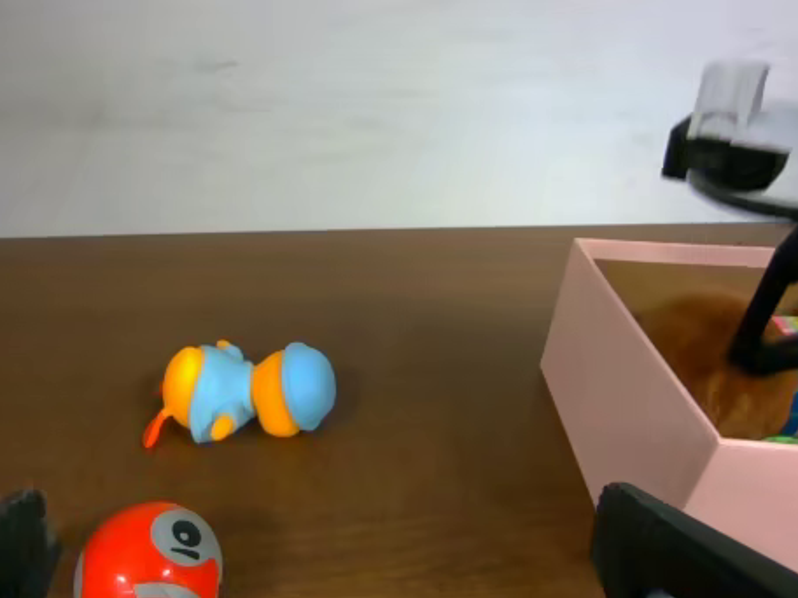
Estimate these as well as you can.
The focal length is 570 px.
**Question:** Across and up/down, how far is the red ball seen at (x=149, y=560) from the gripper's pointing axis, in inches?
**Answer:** 2.6 in to the left and 4.1 in down.

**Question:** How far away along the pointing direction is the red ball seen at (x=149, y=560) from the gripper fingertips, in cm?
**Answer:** 8.0 cm.

